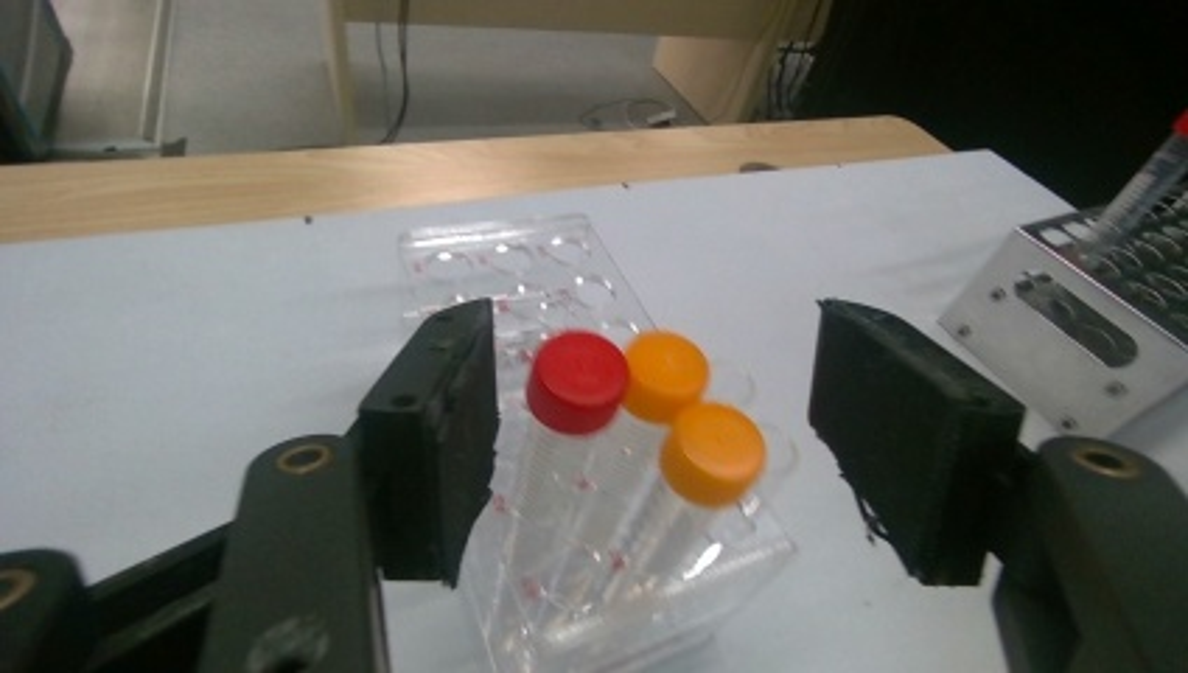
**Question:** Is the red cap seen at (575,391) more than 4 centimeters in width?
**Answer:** no

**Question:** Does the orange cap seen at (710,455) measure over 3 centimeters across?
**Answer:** no

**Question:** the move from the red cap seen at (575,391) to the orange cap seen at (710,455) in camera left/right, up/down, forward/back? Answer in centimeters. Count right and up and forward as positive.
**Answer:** [2.7, -1.4, 0.3]

